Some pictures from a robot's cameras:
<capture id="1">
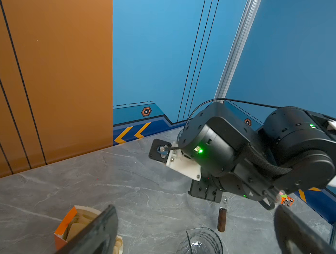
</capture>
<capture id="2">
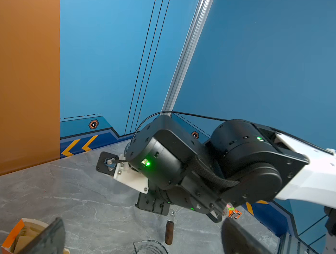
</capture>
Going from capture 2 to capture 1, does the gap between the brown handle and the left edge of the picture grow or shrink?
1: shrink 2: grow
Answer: 2
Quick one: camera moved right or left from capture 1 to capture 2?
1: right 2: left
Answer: 1
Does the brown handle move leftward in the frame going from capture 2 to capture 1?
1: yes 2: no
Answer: 2
